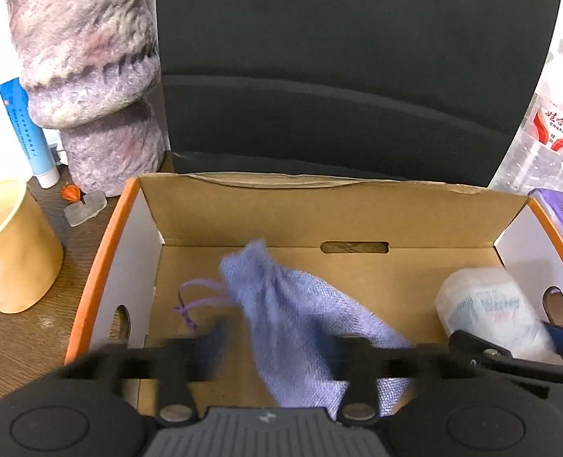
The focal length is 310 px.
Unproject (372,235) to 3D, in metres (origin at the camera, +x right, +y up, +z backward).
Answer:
(0.073, -0.005, -0.243)

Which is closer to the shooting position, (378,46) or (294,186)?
(378,46)

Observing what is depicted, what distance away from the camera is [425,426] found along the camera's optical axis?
49 millimetres

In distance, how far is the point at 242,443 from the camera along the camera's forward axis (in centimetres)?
4.8

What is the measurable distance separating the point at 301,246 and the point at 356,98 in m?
0.12

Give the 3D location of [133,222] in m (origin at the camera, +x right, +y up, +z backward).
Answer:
(-0.093, 0.005, -0.181)

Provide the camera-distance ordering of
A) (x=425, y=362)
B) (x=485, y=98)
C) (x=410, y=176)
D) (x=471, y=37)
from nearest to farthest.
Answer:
1. (x=425, y=362)
2. (x=471, y=37)
3. (x=485, y=98)
4. (x=410, y=176)

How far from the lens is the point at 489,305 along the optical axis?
16.9cm

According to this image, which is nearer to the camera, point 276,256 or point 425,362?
point 425,362

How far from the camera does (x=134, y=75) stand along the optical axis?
0.21m

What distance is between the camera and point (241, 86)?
0.609 ft

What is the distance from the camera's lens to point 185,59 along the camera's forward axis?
17.3 cm

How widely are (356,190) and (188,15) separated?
0.522ft

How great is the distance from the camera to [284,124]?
20.2 centimetres

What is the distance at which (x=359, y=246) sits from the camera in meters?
0.26

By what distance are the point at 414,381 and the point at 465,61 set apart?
0.18 m

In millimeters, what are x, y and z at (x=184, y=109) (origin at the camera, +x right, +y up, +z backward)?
(-67, 84, -200)

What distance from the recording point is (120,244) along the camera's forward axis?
162 mm

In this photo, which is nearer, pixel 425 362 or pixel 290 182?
pixel 425 362

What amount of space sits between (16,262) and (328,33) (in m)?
0.26

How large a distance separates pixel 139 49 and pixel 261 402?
0.27 m

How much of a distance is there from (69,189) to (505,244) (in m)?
0.45

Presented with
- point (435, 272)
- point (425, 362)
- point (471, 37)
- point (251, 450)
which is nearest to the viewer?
point (251, 450)
